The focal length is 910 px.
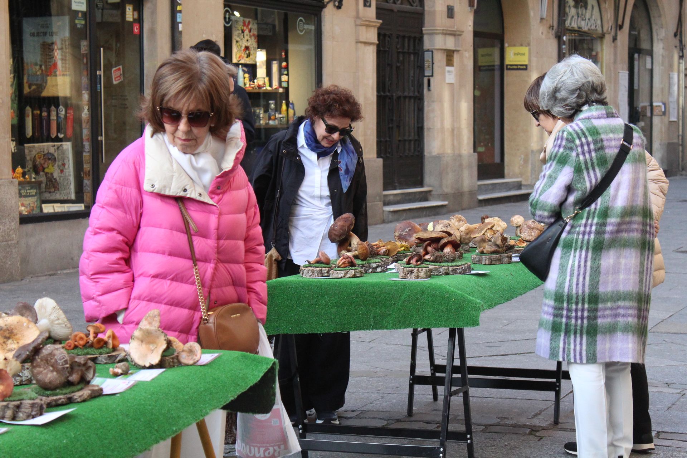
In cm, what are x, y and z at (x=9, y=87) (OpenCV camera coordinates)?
(-345, -146, 945)

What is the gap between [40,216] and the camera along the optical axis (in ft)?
32.6

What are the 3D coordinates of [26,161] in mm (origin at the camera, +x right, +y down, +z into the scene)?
(-3501, -744, 10094)

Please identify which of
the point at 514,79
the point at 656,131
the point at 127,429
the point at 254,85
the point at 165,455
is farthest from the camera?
the point at 656,131

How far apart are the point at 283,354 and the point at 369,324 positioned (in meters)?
1.21

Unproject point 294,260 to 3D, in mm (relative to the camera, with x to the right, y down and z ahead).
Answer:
(-266, 172, 4980)

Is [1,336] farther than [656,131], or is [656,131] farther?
[656,131]

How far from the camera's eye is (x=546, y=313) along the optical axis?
12.8ft

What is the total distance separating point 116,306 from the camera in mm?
3160

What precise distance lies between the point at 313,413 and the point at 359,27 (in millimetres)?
9942

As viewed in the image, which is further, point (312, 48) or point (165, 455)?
point (312, 48)

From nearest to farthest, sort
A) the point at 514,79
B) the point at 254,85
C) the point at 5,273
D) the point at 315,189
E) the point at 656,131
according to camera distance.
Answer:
1. the point at 315,189
2. the point at 5,273
3. the point at 254,85
4. the point at 514,79
5. the point at 656,131

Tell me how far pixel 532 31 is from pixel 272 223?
14.9 metres

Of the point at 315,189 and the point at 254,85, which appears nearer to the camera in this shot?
the point at 315,189

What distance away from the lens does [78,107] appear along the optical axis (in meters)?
10.6

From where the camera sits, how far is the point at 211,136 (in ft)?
11.2

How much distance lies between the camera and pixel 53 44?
33.8 feet

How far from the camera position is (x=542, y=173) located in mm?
3912

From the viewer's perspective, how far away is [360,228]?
5.39 meters

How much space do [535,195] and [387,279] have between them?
2.47ft

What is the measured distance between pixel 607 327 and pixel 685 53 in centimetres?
2604

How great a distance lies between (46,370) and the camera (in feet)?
7.36

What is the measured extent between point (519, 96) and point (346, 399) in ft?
46.8
